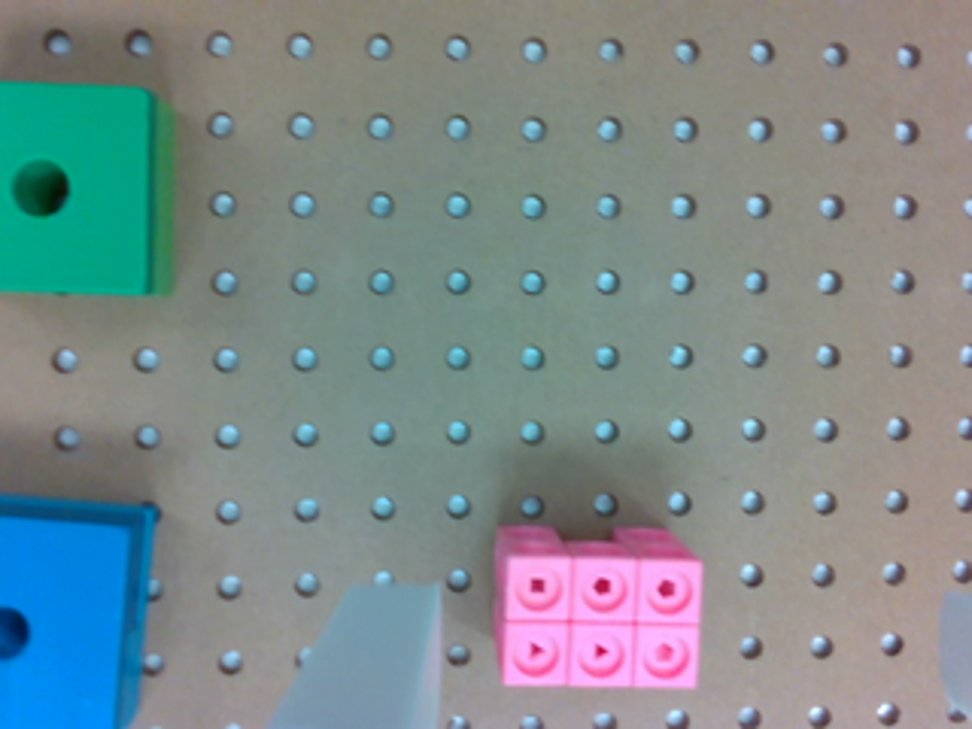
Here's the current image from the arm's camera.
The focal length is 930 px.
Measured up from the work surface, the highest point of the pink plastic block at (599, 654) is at 0.039 metres.
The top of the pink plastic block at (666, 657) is 0.039 metres above the work surface.
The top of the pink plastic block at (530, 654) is 0.039 metres above the work surface.
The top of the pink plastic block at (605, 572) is 0.040 metres above the work surface.
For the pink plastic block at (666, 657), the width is 0.019 metres.
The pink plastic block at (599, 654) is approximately 0.019 metres in width.
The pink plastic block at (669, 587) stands 0.040 metres high.
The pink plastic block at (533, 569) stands 0.040 metres high.
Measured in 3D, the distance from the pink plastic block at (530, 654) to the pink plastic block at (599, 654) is 0.021 metres.
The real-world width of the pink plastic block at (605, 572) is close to 0.018 metres.
